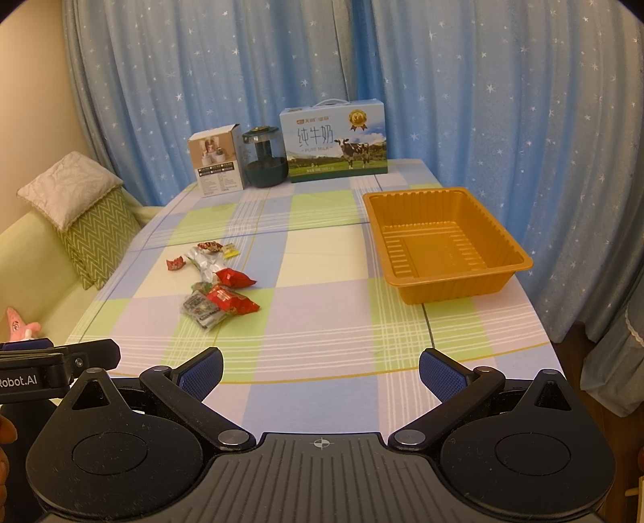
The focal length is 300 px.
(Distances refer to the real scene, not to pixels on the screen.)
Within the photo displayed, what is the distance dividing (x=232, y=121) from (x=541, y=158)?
114.8 centimetres

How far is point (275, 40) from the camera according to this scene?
2.574 ft

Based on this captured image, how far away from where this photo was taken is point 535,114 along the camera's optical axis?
68.4 centimetres

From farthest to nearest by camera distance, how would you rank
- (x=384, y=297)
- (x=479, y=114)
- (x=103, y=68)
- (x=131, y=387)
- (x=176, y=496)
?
1. (x=103, y=68)
2. (x=479, y=114)
3. (x=384, y=297)
4. (x=131, y=387)
5. (x=176, y=496)

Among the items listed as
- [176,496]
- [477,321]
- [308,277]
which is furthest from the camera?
[308,277]

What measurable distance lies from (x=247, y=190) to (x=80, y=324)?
56.8 cm

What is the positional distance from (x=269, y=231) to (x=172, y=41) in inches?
39.91

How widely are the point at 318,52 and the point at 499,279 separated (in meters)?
0.800

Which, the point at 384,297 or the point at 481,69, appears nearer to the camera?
the point at 384,297

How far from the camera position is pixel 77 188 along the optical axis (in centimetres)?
98.9

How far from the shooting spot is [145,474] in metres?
0.040

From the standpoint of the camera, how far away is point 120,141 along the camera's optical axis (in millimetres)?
1215

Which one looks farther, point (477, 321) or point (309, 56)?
point (309, 56)

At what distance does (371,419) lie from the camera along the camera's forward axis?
0.943 ft

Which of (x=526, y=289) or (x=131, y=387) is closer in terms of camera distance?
(x=131, y=387)

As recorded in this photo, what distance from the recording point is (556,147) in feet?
2.366

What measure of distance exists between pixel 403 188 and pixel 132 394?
0.729 m

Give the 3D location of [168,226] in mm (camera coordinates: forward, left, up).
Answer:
(705, 395, 135)

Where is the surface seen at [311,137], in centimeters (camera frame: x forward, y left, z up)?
(73.1, 2.3, 37.0)

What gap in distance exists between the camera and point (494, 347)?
327mm

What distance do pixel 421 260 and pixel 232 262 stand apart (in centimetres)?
33.5

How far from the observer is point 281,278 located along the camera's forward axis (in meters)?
0.490

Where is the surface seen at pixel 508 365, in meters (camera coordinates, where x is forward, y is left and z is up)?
(0.303, -0.226, -0.104)
